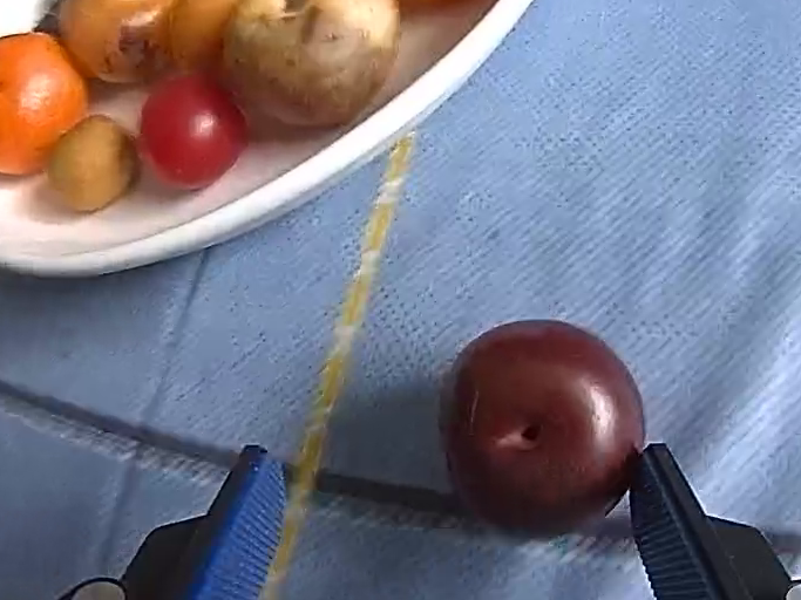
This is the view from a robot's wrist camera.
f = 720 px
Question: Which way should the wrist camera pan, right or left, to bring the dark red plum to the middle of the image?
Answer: right

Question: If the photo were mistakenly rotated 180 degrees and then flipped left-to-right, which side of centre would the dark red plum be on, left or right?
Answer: right

